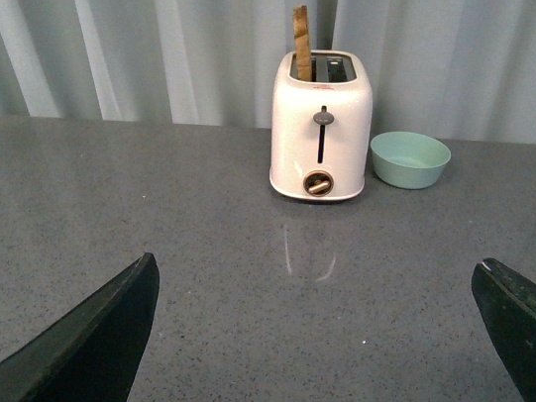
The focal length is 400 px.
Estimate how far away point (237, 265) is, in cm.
45.0
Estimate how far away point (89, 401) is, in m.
0.072
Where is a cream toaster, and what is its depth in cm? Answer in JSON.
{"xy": [322, 116], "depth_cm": 45.7}
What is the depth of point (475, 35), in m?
0.652
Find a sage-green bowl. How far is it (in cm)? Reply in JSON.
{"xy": [403, 151], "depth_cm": 67.0}
